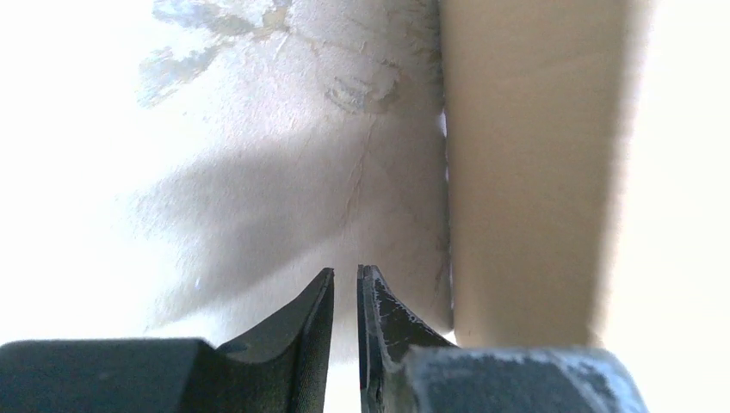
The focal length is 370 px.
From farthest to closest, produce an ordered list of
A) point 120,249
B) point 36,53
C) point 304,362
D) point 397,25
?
point 397,25
point 120,249
point 36,53
point 304,362

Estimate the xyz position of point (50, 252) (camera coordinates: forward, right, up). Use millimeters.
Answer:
(113, -98, -14)

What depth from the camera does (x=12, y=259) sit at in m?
0.108

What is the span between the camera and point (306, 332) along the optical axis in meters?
0.083

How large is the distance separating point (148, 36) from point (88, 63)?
19 millimetres

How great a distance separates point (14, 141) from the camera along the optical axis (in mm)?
103

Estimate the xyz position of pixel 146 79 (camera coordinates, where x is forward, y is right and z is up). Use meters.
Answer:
(0.120, -0.073, 0.042)

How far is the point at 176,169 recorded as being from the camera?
13.1cm

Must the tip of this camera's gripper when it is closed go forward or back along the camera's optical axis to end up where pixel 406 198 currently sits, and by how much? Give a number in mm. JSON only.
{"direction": "forward", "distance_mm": 62}

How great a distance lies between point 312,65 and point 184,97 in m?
0.054

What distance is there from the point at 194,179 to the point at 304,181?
0.152 ft

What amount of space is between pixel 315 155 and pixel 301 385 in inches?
4.49

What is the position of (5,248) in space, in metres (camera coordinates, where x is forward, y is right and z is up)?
(0.106, -0.105, -0.012)

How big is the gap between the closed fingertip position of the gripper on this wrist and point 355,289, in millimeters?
54

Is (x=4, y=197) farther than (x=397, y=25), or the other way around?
(x=397, y=25)

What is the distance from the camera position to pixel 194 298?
144 millimetres

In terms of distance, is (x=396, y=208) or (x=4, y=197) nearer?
(x=4, y=197)

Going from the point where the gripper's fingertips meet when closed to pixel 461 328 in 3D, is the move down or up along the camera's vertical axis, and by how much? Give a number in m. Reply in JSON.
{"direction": "down", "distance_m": 0.050}

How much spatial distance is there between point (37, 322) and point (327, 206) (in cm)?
11.0

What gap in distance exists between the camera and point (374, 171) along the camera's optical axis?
7.53 inches

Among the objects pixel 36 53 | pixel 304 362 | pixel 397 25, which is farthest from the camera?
pixel 397 25

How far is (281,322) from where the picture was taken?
88mm

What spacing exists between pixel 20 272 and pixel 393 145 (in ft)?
0.508

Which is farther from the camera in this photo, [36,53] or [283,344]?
[36,53]

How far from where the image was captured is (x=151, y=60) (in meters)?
0.120

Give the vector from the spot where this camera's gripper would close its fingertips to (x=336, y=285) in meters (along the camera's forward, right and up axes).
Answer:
(0.042, -0.010, -0.015)

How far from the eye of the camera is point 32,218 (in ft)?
0.356
